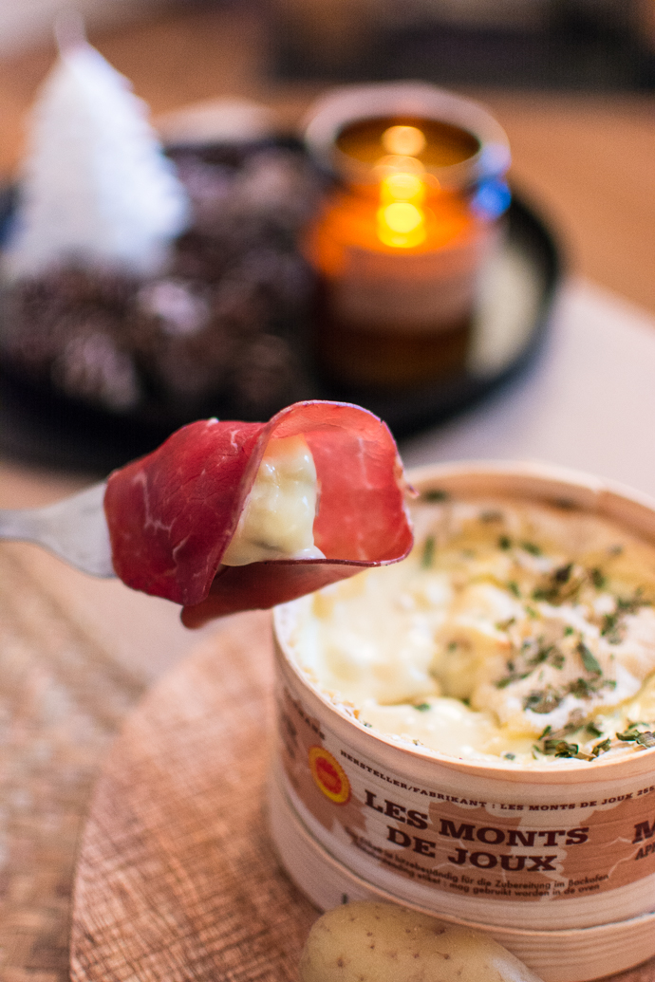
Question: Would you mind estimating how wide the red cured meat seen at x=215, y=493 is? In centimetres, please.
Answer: 3.9 centimetres

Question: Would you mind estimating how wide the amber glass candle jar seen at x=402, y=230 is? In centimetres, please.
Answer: 6.4 centimetres

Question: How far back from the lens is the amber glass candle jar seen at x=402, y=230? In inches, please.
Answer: 19.5 inches

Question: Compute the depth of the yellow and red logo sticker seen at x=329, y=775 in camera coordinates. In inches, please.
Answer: 12.1 inches

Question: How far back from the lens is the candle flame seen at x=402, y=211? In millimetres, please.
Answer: 495 millimetres

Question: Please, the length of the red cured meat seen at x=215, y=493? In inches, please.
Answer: 2.5 inches

